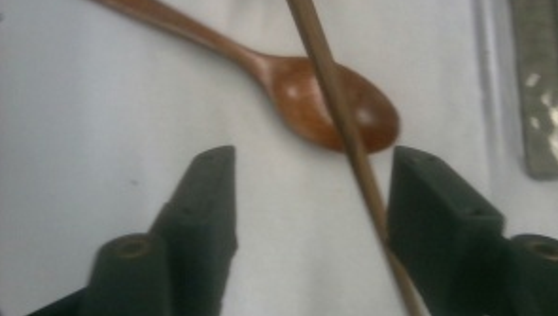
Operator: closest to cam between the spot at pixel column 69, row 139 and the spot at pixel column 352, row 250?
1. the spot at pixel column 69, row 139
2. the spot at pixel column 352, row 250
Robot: 1
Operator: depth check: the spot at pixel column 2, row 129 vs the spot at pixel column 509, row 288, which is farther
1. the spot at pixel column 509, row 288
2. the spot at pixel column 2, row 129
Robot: 2
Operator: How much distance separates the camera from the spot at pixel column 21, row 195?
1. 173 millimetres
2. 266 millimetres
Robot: 1
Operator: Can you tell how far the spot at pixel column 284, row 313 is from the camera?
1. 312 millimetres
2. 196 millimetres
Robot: 2
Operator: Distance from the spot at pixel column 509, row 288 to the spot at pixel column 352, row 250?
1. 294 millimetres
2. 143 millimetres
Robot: 2
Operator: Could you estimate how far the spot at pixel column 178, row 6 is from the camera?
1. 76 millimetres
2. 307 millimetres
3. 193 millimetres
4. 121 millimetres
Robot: 3
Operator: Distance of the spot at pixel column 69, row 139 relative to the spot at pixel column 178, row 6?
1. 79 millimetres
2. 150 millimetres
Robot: 1
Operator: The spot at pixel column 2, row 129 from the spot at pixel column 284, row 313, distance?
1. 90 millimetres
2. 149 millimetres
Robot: 2
